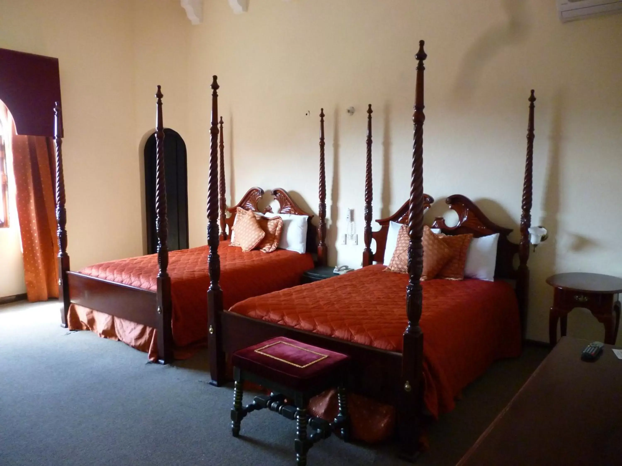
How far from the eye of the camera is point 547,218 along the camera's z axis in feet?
10.9

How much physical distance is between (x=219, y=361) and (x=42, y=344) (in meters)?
1.70

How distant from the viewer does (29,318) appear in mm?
4188

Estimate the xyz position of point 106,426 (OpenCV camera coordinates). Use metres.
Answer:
(-1.06, 1.01, 2.37)

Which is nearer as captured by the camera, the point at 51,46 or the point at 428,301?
the point at 428,301

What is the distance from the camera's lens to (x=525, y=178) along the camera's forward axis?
10.7ft

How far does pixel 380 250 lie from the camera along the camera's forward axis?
4.07 metres

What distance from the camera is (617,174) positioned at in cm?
305

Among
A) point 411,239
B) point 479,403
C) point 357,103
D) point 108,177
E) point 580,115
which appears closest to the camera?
point 411,239

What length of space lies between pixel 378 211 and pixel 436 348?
2.03m

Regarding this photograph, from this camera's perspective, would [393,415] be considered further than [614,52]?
No

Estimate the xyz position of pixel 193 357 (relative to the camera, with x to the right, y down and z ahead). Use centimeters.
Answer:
(-85, 90, 329)

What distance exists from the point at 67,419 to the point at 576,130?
12.0ft

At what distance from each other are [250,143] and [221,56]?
109 centimetres

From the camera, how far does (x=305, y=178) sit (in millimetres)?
4621

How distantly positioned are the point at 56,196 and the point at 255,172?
6.35 feet

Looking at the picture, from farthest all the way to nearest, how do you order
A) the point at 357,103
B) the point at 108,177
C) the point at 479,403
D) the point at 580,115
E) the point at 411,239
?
the point at 108,177 → the point at 357,103 → the point at 580,115 → the point at 479,403 → the point at 411,239

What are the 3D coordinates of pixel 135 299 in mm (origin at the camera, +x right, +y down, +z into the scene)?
(-1279, 486, 3320)

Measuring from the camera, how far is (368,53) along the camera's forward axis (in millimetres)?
4070

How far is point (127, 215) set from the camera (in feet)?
18.0

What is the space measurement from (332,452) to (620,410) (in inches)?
50.5

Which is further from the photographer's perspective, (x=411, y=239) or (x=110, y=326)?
(x=110, y=326)

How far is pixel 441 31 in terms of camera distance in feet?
12.0
